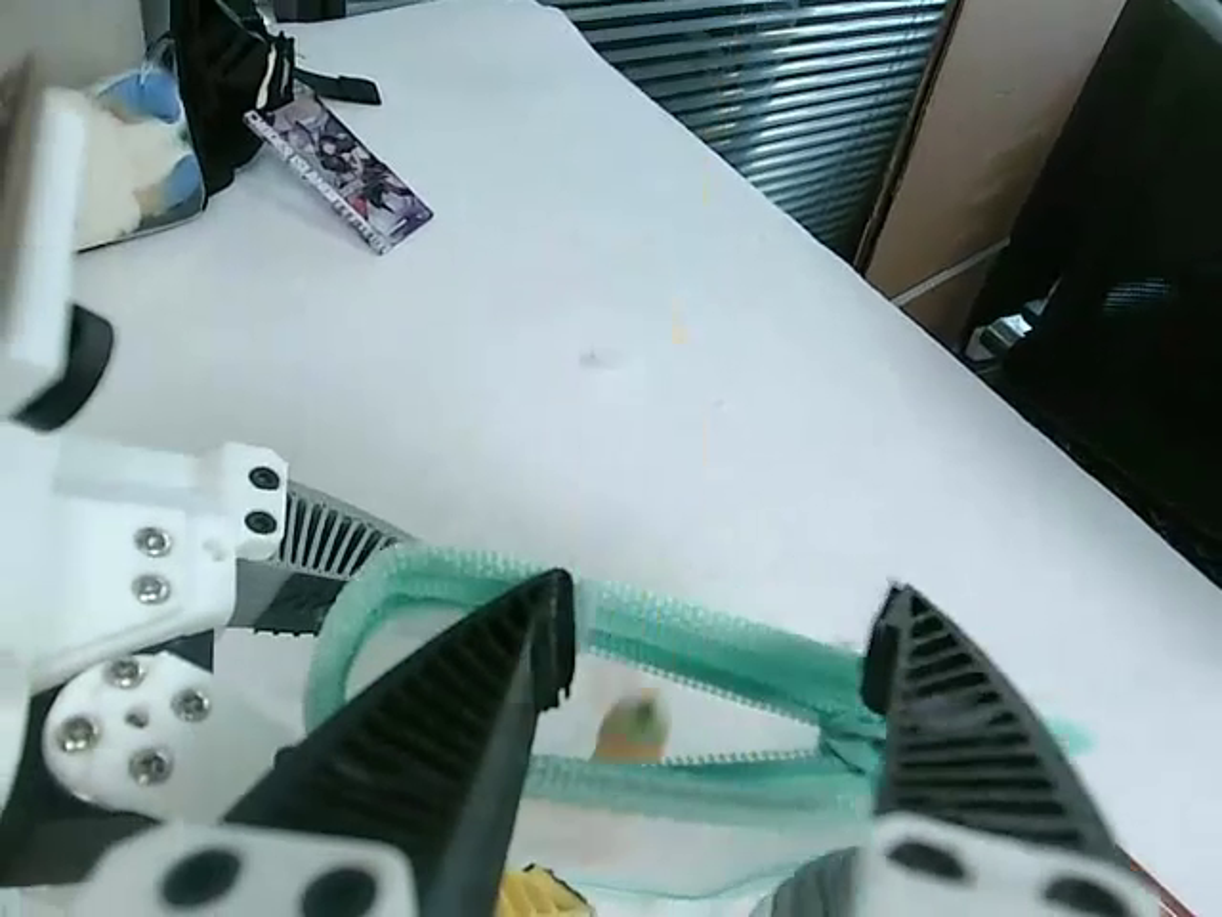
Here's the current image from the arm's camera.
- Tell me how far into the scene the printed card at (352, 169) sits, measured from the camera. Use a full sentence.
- From the lens, the printed card at (352, 169) is about 48.5 centimeters away.
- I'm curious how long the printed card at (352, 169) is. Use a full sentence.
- The longest visible dimension of the printed card at (352, 169) is 9.6 centimeters.
